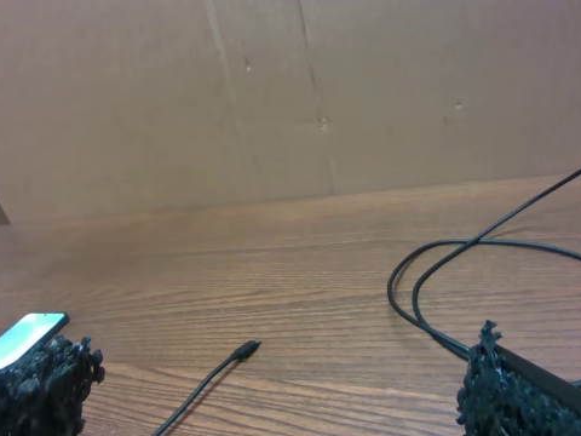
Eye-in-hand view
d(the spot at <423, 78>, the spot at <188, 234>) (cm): 42.7
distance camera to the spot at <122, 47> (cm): 64.5
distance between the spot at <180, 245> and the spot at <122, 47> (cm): 34.6
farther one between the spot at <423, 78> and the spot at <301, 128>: spot at <301, 128>
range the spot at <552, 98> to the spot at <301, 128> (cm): 33.8
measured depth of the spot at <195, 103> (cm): 65.2
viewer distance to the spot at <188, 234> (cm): 64.6
